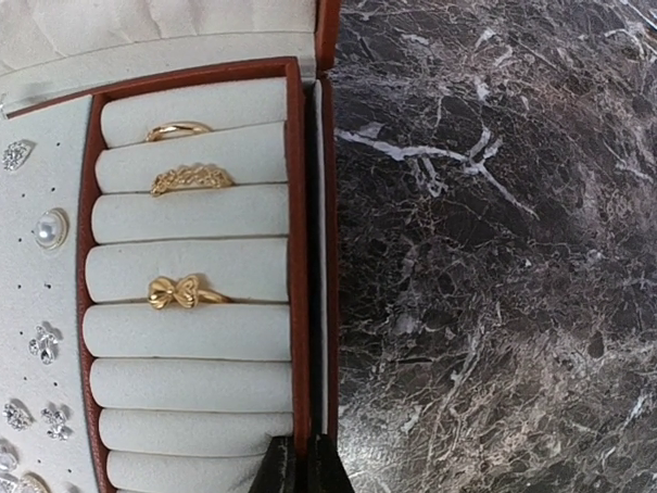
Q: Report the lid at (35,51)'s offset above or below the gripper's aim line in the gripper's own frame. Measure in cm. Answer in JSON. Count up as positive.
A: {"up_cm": 11.6}
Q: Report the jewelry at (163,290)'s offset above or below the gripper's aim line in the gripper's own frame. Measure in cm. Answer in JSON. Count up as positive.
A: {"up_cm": 4.3}
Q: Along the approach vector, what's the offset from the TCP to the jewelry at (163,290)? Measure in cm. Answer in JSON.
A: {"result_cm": 1.4}
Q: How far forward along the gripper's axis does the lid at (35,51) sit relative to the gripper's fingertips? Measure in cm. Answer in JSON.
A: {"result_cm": 6.3}
